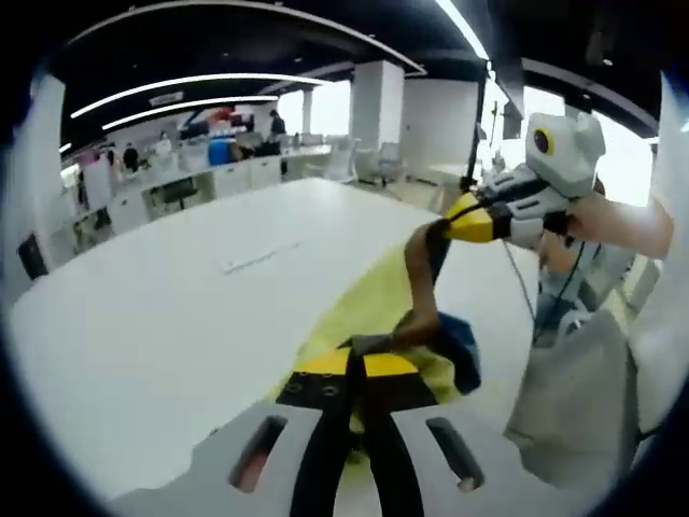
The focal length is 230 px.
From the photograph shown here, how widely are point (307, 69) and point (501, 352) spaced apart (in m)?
6.032

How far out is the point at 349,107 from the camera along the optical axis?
16.560 feet

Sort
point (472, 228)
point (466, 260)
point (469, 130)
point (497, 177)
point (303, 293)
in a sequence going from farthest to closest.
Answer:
point (469, 130)
point (466, 260)
point (303, 293)
point (497, 177)
point (472, 228)

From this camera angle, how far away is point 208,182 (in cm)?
202.7

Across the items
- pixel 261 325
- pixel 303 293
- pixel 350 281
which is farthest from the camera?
pixel 350 281

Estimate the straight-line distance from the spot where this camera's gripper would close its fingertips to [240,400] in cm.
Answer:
21.9

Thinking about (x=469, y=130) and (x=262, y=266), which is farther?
(x=469, y=130)

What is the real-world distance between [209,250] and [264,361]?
1.279 ft

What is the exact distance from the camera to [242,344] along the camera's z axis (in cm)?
30.0

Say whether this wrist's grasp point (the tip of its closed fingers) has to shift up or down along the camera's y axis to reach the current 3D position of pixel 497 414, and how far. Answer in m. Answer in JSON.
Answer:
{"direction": "down", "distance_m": 0.168}

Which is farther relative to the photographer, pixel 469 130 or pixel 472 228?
pixel 469 130

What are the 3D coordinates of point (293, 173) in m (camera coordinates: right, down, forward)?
(-1.045, -1.364, 3.700)

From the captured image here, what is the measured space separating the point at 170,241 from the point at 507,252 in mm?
1071

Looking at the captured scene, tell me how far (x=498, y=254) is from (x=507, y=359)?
399 millimetres

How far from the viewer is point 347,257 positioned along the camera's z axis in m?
0.534

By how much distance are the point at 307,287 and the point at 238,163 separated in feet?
7.080

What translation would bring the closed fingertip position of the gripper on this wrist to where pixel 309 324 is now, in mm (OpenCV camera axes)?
(-69, 65, 227)

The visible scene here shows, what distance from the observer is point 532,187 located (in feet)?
0.573

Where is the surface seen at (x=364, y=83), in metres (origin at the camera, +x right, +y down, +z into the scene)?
(0.212, -3.381, 3.655)

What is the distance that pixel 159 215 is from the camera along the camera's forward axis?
2.212 meters

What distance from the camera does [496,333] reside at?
13.22 inches

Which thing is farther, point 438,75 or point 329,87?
point 329,87

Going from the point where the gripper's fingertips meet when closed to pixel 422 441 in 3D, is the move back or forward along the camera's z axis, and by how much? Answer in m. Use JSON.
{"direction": "back", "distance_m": 0.081}

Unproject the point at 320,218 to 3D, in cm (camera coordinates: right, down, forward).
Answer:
(-11.0, -11.4, 74.2)

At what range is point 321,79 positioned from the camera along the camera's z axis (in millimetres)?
4813

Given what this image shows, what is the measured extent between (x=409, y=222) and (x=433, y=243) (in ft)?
1.890

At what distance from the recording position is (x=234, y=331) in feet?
1.047
